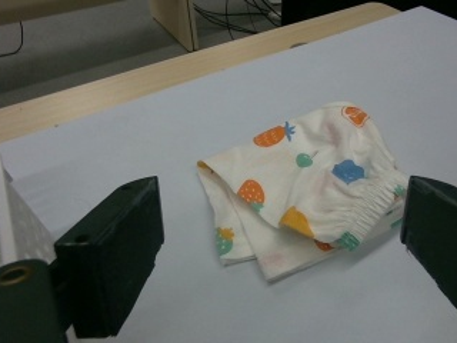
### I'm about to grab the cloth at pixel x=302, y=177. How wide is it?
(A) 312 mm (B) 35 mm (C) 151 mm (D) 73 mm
C

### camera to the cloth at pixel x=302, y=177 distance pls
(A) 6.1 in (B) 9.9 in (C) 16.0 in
B

